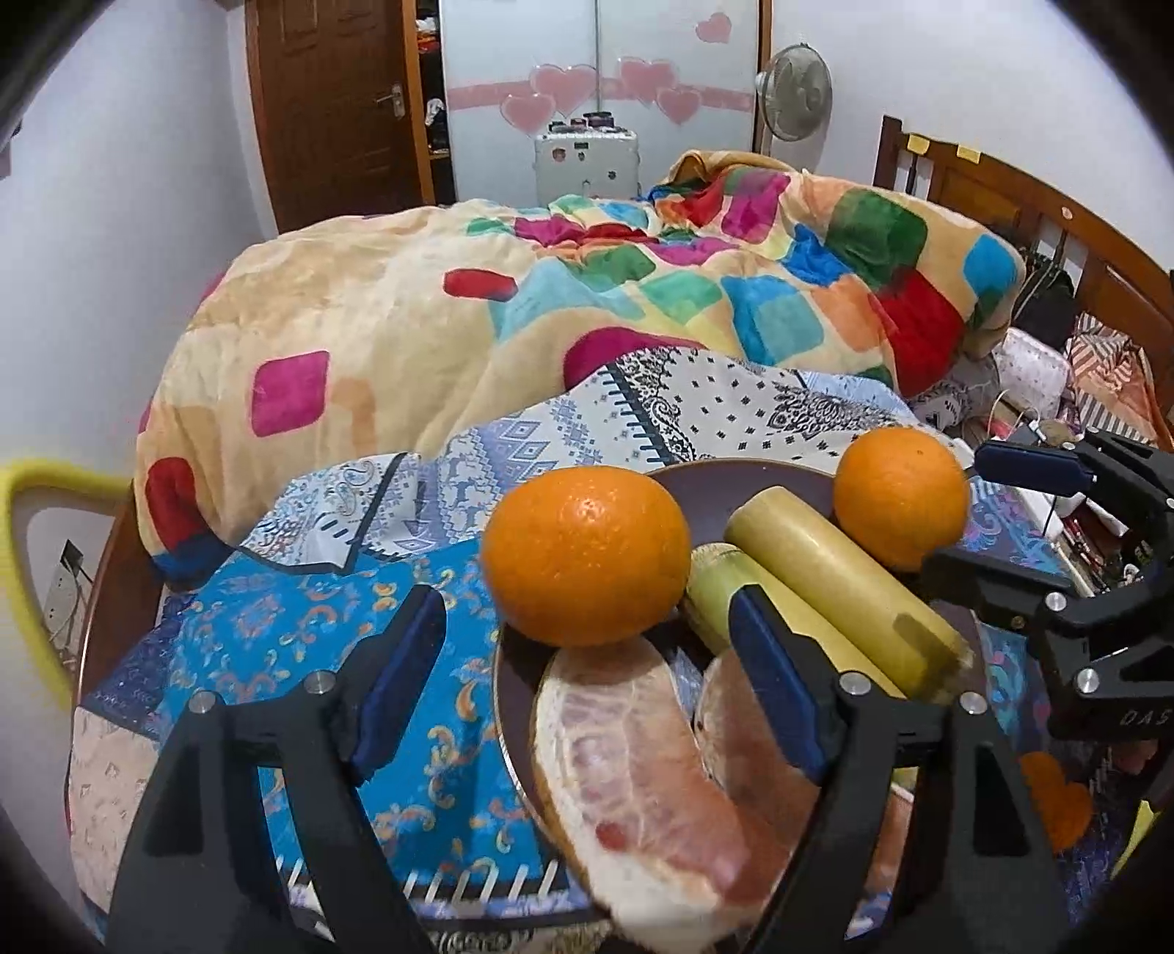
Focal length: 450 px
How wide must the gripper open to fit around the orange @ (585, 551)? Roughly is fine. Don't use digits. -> six centimetres
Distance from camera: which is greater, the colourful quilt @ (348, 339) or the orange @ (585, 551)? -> the colourful quilt
